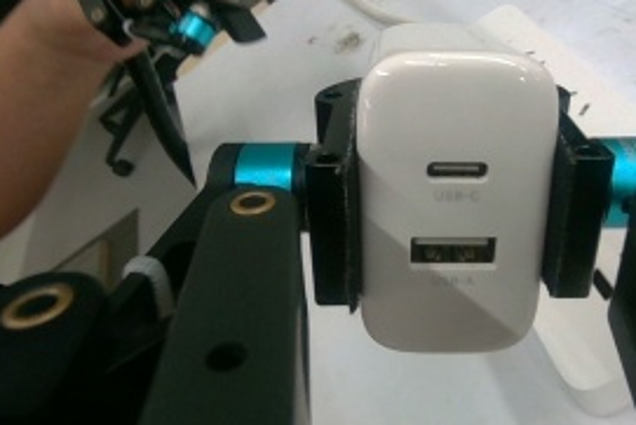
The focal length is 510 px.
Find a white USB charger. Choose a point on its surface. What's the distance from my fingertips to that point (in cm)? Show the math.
Where the fingertips would meet: at (436, 177), depth ≈ 11.2 cm
White USB charger: at (454, 203), depth ≈ 9.0 cm
Forward = object depth − fingertip depth = 9.0 − 11.2 = -2.2 cm
Right of the fingertips ≈ 0.1 cm
Down from the fingertips ≈ 0.3 cm
Distance = √(forward² + right² + down²) = √((-2.2)² + 0.1² + 0.3²) = 2.2 cm
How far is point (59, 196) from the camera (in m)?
2.358
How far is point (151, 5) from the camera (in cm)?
21.9
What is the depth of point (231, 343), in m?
0.051
